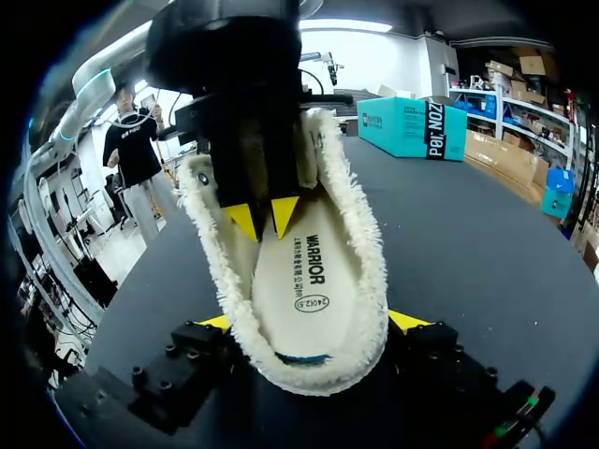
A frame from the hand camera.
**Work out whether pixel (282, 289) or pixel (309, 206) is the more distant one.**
Pixel (309, 206).

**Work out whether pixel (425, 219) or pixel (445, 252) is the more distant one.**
Pixel (425, 219).

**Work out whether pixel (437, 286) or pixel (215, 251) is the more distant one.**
Pixel (437, 286).

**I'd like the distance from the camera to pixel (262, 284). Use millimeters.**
Roughly 105 mm.

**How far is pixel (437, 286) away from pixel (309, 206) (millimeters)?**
Roughly 117 mm.

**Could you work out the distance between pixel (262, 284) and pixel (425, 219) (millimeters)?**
Roughly 180 mm.

